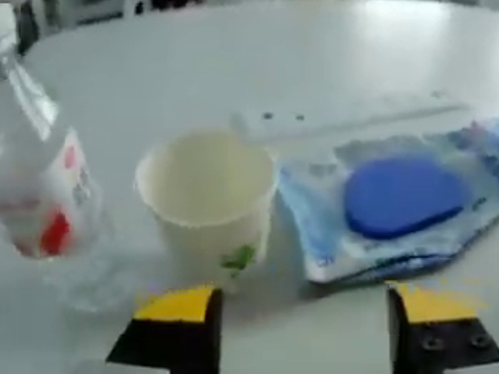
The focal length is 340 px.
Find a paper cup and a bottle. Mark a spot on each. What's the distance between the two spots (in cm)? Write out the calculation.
Paper cup: at (208, 183), depth ≈ 18.1 cm
Bottle: at (21, 148), depth ≈ 10.1 cm
Difference in the image plane ≈ 6.5 cm
Depth difference = 18.1 − 10.1 = 8.0 cm
Straight-line distance = √(difference in the image plane² + depth difference²) = √(6.5² + 8.0²) = 10.3 cm
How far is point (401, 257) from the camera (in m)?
0.202
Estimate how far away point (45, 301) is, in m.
0.158
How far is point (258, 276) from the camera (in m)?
0.197
